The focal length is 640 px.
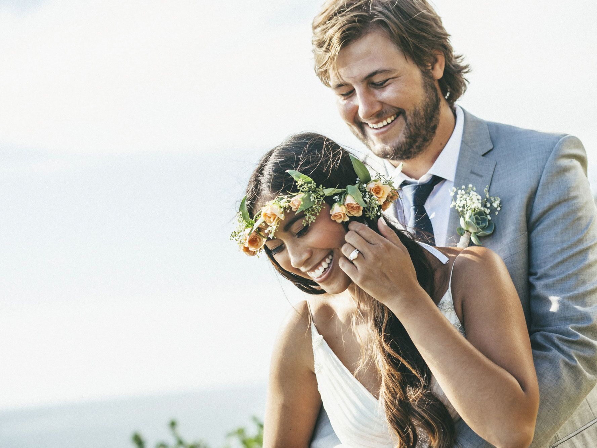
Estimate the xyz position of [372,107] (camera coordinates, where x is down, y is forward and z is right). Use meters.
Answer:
(-0.80, 4.40, 0.50)

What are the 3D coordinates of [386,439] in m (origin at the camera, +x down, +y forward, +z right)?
(1.18, 3.52, 0.48)

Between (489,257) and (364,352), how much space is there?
0.91m

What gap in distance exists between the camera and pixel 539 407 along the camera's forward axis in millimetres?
3354

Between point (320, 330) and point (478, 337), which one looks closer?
point (478, 337)

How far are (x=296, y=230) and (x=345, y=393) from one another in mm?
1026

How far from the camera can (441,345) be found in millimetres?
2906

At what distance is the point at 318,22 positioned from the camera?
15.5 feet

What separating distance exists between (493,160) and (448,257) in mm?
1099

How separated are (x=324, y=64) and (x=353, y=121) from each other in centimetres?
46

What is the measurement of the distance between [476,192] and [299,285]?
1.37 m

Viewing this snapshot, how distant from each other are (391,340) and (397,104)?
5.77 ft

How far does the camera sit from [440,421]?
324 cm

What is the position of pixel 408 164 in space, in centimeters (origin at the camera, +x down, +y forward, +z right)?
(-44, 479, 82)

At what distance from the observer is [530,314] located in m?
3.92

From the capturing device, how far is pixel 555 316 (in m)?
3.65

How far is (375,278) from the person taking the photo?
3.04 meters

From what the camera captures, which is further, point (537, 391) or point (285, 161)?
point (285, 161)

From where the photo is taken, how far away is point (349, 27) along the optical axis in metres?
4.39

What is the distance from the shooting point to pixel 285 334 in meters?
3.94
